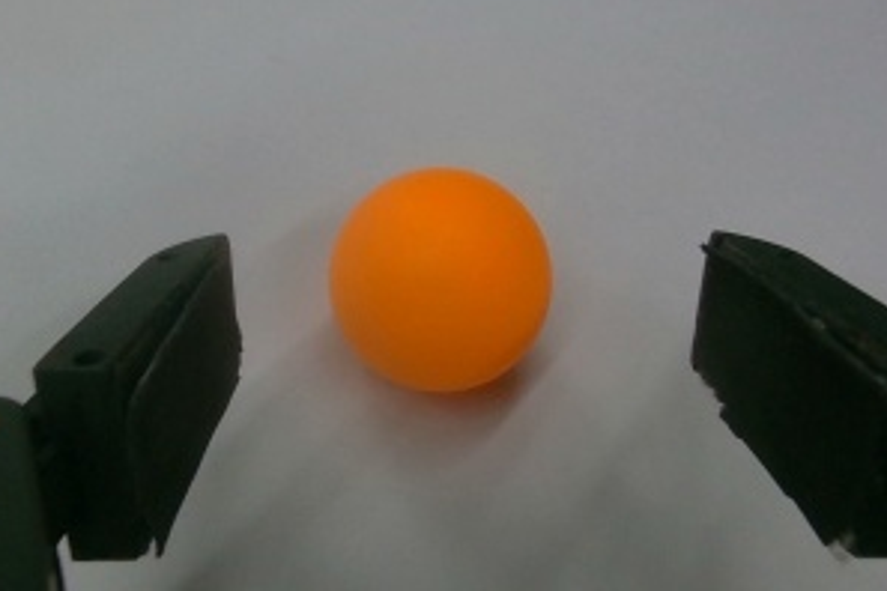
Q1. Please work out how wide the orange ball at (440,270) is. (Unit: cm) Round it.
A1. around 4 cm

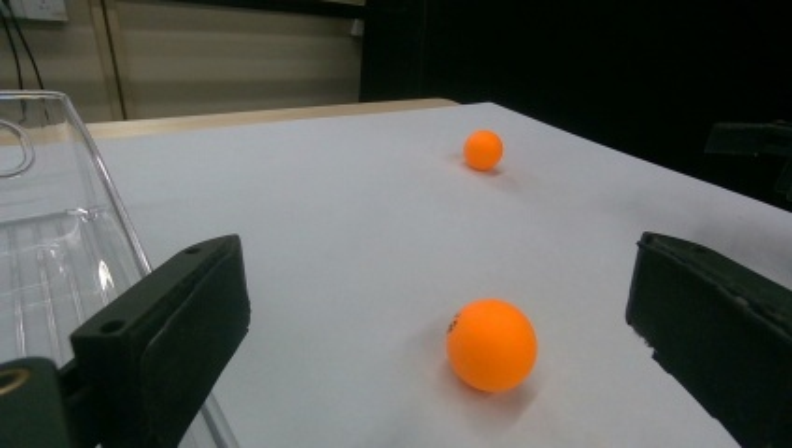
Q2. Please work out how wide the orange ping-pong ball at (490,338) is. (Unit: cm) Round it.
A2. around 4 cm

